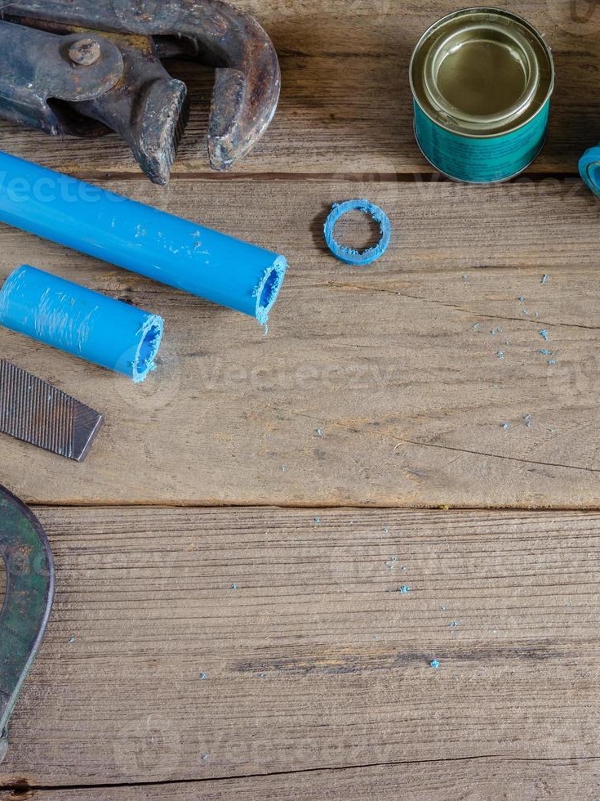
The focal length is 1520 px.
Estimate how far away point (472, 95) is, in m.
0.486
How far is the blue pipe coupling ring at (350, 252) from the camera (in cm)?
50.9
